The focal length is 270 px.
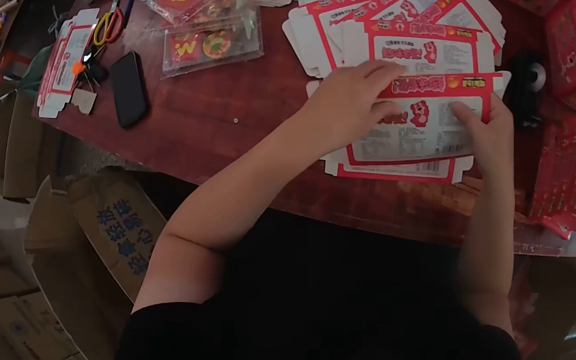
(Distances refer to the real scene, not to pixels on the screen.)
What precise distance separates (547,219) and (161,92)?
2.603 feet

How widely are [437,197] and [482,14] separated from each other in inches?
13.70

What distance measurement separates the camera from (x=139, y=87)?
47.8cm

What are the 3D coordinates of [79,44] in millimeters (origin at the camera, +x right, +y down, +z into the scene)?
(-574, -334, 508)

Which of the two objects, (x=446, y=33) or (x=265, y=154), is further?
(x=446, y=33)

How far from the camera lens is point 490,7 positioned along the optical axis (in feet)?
1.07

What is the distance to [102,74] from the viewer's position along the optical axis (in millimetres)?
499

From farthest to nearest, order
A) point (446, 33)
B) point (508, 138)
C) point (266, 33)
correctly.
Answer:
point (266, 33)
point (446, 33)
point (508, 138)

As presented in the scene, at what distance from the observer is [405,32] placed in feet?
1.21

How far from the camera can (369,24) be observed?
37.6 cm

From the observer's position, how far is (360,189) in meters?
0.44

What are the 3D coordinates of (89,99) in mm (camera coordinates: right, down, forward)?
(-471, -169, 498)

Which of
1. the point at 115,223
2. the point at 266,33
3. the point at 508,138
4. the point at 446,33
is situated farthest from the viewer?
the point at 115,223

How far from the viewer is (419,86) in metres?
0.29

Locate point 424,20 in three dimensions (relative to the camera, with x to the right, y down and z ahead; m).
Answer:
(0.229, -0.259, 0.356)

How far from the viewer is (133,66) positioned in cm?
48.3

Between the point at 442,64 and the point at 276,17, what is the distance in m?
0.31

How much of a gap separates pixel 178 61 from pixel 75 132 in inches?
13.41

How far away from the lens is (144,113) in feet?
1.58

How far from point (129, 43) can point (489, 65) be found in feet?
2.48

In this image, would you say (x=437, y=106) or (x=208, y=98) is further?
(x=208, y=98)

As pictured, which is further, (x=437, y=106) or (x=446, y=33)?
(x=446, y=33)

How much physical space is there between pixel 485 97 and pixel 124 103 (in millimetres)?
632
